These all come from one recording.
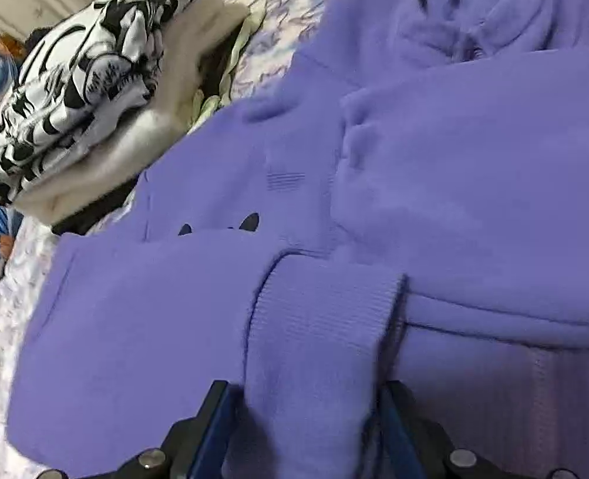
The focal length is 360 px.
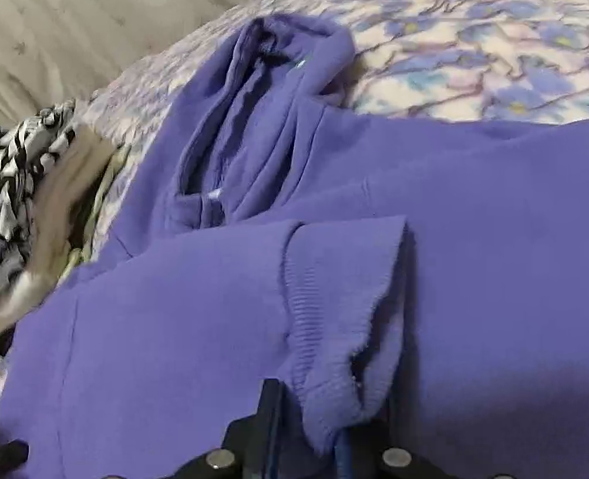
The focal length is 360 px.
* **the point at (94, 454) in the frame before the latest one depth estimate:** 13 cm.
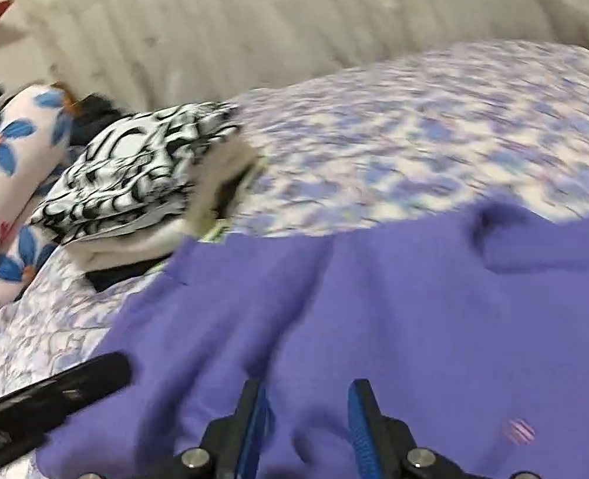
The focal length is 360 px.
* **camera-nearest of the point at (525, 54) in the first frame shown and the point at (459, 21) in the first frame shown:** The point at (525, 54) in the first frame shown.
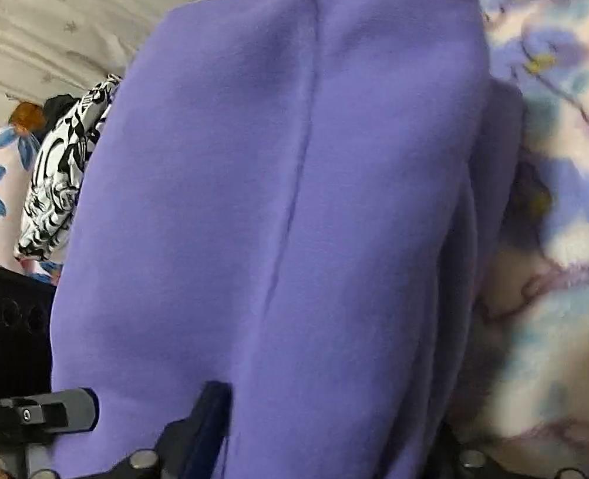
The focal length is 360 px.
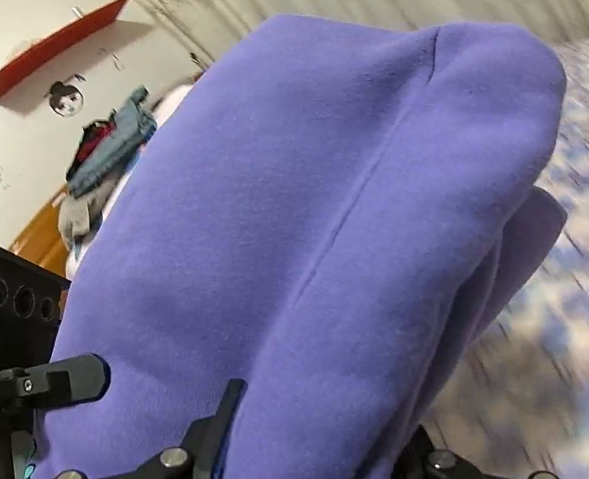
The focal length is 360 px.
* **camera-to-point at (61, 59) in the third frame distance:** 124 cm.
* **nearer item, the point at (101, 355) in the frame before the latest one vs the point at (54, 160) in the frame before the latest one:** The point at (101, 355) in the frame before the latest one.
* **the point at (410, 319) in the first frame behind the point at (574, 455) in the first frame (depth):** 5 cm.
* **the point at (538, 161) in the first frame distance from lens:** 12 cm.
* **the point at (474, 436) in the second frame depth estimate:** 10 cm.
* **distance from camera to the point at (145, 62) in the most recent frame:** 144 cm.
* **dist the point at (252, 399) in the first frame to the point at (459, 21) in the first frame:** 24 cm.
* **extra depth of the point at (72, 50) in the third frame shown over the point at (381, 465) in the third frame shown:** 114 cm.
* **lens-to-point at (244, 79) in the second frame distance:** 34 cm.
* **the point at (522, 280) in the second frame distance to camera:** 12 cm.
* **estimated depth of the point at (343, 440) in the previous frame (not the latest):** 7 cm.
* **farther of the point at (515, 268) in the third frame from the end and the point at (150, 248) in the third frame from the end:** The point at (150, 248) in the third frame from the end.
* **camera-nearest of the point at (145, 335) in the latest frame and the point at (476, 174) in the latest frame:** The point at (476, 174) in the latest frame.
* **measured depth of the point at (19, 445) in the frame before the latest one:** 10 cm.
